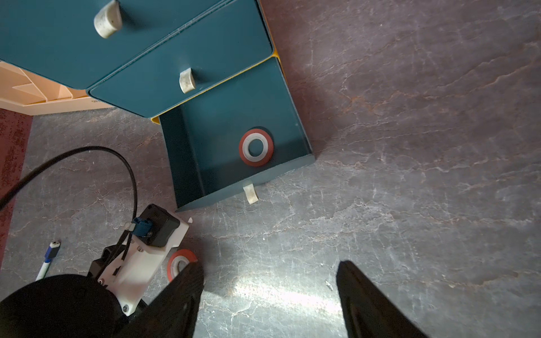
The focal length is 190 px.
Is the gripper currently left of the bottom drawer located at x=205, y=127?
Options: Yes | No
No
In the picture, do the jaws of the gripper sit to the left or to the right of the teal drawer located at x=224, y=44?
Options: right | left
right
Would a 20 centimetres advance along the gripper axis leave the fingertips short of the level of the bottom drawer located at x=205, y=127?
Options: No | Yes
Yes
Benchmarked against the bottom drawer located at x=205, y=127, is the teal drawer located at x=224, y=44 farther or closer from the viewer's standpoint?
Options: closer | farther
closer
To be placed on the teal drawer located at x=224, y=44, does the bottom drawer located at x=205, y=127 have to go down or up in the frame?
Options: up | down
up
